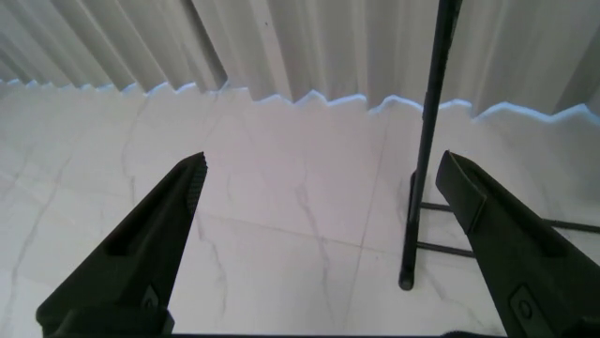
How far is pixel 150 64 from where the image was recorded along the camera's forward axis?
61.06 inches

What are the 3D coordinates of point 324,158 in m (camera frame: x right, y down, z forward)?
(0.106, -0.047, 1.188)

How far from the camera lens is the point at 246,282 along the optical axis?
0.982 meters

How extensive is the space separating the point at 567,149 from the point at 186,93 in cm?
160.5

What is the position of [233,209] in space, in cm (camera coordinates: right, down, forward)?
(-23.7, 14.8, 114.3)

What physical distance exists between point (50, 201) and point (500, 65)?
1884mm

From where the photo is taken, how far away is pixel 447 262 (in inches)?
35.47

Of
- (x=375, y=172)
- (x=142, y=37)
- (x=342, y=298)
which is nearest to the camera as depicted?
(x=342, y=298)

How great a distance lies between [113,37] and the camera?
4.665 feet

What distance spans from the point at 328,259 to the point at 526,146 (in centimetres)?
79.5

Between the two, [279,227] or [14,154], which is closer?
[279,227]

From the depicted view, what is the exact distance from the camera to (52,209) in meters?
1.319

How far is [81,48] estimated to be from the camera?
155.3cm

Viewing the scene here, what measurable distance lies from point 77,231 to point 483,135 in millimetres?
1622

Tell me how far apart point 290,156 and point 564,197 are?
0.918 metres

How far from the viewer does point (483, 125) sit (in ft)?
3.730

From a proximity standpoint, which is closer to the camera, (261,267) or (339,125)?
(261,267)

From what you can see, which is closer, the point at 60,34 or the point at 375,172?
the point at 375,172

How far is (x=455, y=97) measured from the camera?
1196 millimetres

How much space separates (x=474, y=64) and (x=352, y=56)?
17.03 inches

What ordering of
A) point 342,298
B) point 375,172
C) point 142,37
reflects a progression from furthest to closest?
point 142,37
point 375,172
point 342,298

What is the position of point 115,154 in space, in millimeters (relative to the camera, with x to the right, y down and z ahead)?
(-851, -74, 1425)

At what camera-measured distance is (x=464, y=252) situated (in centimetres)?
89.6
